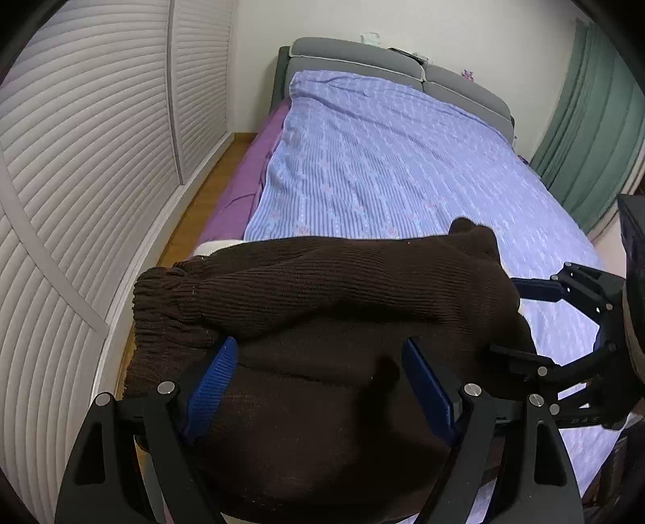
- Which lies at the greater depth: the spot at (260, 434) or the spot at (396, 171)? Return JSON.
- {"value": "spot at (396, 171)"}
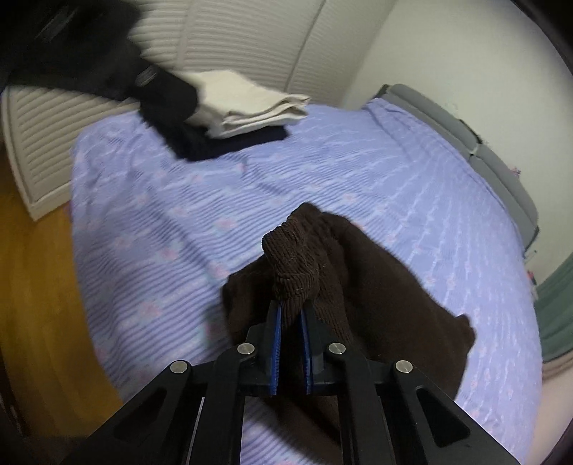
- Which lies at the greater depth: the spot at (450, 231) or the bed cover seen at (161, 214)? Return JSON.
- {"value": "spot at (450, 231)"}
